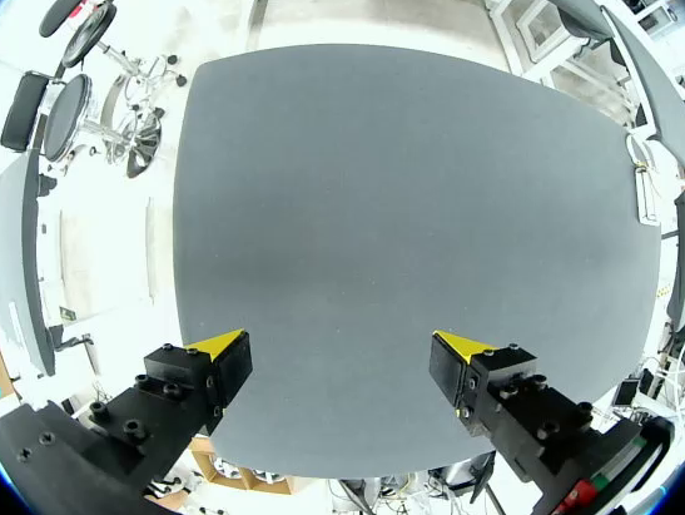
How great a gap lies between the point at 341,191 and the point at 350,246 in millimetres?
67

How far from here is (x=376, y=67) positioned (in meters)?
0.297

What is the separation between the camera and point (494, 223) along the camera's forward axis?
1.036ft

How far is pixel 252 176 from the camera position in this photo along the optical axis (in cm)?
30.7

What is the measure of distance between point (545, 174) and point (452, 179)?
178mm

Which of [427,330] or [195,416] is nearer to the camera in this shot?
[195,416]

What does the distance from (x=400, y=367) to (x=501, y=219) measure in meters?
0.244

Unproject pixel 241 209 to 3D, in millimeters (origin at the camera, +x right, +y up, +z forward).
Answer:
(-127, 59, 311)

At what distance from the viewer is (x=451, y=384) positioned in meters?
0.090

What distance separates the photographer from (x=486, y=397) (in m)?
0.065

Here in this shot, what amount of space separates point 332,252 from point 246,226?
112 mm

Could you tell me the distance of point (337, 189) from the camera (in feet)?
1.018

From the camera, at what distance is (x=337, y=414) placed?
33.5 centimetres

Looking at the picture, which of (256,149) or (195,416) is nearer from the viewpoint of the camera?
(195,416)

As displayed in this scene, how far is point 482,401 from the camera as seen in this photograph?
0.218 feet

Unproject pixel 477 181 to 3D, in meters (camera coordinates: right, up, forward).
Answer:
(0.181, 0.100, 0.311)

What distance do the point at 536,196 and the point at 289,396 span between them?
0.464m

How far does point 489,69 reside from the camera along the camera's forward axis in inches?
11.65

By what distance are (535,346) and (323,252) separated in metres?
0.372

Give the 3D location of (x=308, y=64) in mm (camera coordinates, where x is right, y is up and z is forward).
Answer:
(-46, 267, 295)
